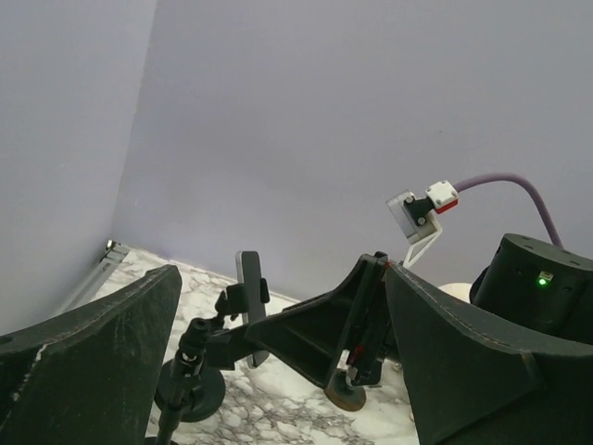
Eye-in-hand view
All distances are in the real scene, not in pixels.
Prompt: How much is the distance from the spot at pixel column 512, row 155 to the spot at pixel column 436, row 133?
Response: approximately 0.173m

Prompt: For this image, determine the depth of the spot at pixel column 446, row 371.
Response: approximately 0.089m

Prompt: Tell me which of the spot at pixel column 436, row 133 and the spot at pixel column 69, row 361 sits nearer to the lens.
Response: the spot at pixel column 69, row 361

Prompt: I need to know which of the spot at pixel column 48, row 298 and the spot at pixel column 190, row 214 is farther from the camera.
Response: the spot at pixel column 190, row 214

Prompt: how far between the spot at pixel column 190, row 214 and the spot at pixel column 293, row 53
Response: approximately 0.398m

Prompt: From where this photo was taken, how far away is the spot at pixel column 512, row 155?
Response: approximately 0.749m

